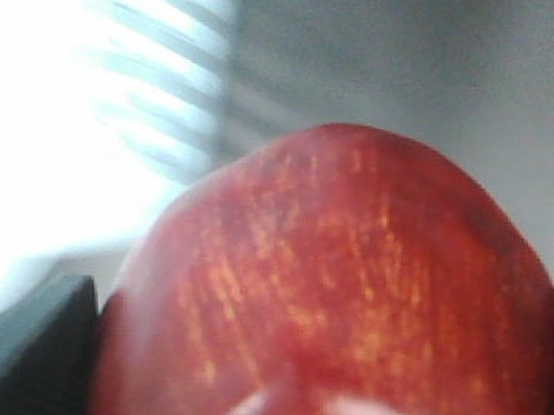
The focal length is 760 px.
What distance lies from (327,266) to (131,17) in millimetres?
259

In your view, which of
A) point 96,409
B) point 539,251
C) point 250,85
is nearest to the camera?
point 96,409

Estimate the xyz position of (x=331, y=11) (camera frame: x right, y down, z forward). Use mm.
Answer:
(24, -87, 331)

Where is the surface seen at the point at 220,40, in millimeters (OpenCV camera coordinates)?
(-26, -76, 346)

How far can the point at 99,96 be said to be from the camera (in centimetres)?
32.9

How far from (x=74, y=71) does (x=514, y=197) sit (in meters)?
0.19

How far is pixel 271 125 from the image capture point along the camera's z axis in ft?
1.15

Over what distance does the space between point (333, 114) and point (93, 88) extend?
10.5cm

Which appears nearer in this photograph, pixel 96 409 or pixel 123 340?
pixel 96 409

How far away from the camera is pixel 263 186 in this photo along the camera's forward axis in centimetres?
11.1

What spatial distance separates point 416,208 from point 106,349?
47 mm

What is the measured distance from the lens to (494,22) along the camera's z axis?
32.9 cm

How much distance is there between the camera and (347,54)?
0.33 metres

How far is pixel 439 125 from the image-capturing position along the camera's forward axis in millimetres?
333

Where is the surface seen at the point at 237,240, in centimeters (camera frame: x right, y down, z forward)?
(-0.5, 0.4, 10.4)

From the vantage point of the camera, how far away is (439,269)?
101 millimetres

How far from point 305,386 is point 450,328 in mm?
20

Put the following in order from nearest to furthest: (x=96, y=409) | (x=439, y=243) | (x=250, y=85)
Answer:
(x=96, y=409) < (x=439, y=243) < (x=250, y=85)

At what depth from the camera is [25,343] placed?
0.321 ft

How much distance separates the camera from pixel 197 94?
34.9 cm

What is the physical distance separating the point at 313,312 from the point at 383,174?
0.03 m

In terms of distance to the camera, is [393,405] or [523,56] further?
[523,56]

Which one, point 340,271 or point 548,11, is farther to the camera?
point 548,11
